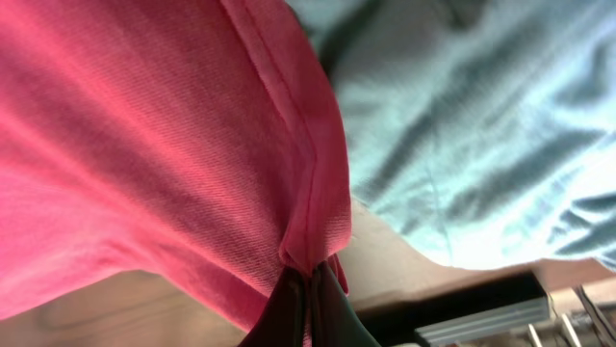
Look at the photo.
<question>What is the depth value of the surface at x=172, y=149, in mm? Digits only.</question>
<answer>123</answer>
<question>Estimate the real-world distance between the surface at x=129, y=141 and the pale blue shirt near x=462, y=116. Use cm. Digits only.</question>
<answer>13.9</answer>
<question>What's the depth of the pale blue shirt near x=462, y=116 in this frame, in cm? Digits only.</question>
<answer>13.3</answer>
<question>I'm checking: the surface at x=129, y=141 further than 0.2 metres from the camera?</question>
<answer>no</answer>
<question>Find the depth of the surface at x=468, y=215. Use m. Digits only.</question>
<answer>0.169</answer>
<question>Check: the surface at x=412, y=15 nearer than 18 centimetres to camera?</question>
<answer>yes</answer>
